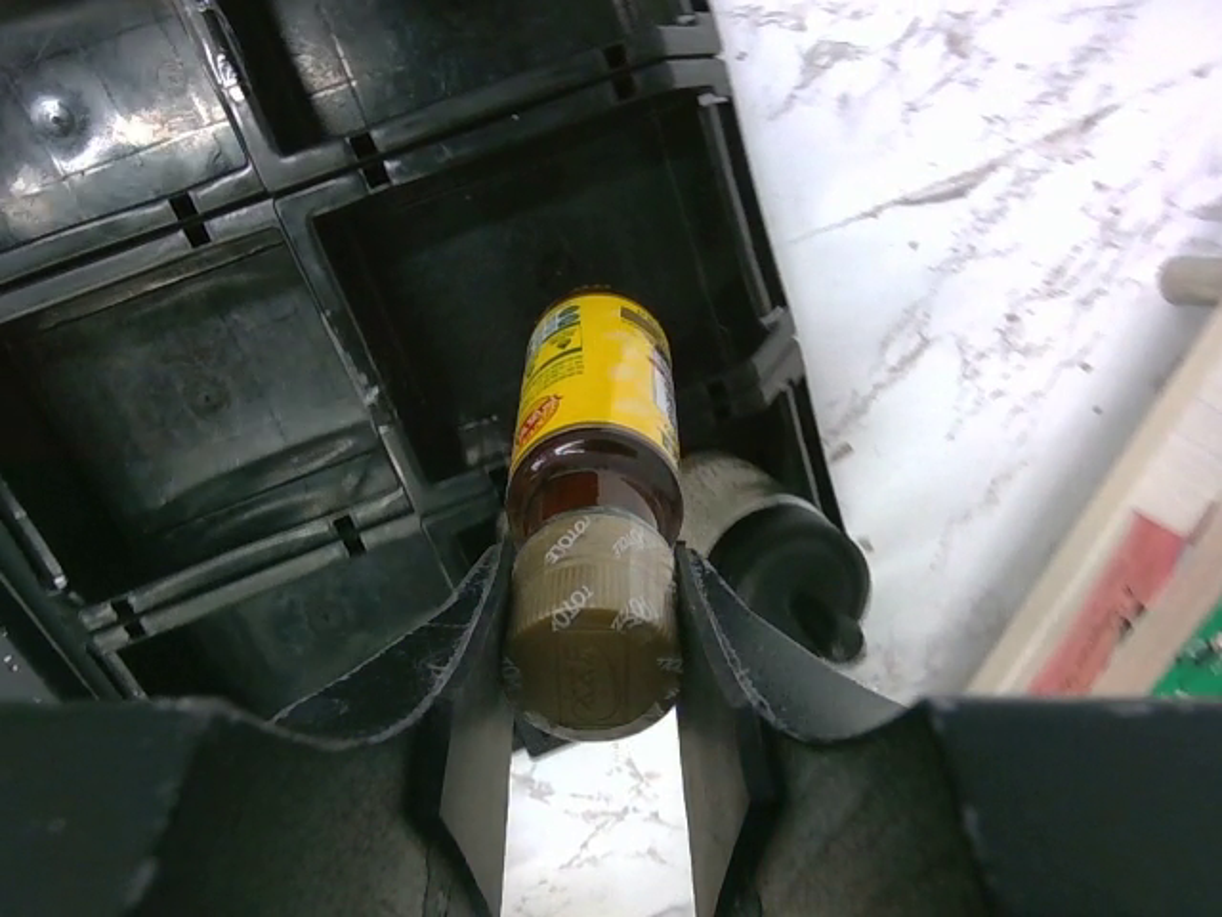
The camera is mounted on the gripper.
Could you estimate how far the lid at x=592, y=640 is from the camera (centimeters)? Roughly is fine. From the viewpoint of this photo, the lid at x=592, y=640 is 12cm away.
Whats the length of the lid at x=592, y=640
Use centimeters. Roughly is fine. The estimate for the length of the lid at x=592, y=640 is 4cm.
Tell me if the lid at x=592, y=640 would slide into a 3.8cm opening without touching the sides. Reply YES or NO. YES
